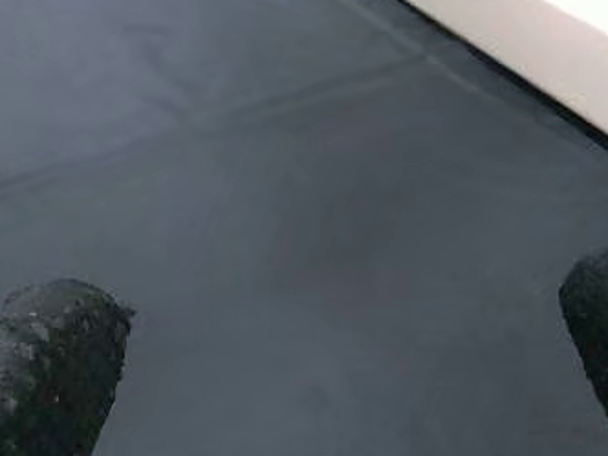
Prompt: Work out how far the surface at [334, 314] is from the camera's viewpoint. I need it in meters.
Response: 0.188 m

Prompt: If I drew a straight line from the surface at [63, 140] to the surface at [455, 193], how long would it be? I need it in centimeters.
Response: 13.4 cm

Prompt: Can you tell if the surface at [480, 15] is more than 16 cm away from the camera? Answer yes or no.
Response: yes

